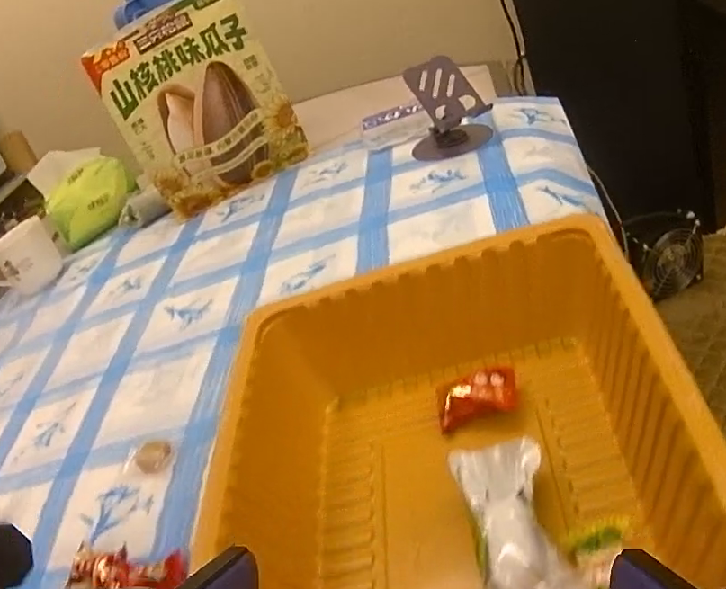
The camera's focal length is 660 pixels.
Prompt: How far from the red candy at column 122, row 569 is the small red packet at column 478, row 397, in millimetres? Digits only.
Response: 225

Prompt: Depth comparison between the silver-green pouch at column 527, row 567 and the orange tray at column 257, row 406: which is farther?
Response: orange tray

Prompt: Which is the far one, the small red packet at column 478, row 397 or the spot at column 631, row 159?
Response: spot at column 631, row 159

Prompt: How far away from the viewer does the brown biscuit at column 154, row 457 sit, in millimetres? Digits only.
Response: 427

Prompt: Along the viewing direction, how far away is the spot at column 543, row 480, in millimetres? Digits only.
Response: 308

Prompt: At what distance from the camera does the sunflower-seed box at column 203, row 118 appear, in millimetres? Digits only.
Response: 772

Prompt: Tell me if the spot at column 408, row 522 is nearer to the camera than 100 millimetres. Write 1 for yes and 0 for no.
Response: 0

